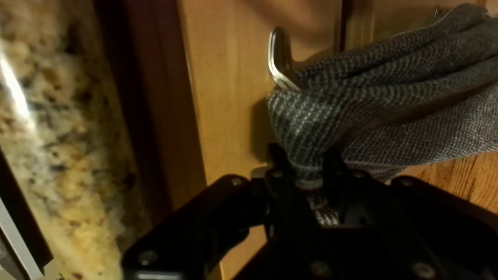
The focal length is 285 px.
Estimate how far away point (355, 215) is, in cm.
11.0
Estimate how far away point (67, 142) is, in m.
0.081
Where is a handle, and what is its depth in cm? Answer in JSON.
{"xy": [275, 64], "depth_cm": 15.5}
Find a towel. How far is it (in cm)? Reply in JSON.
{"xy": [381, 105], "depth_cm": 15.5}
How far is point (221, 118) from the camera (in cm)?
14.3
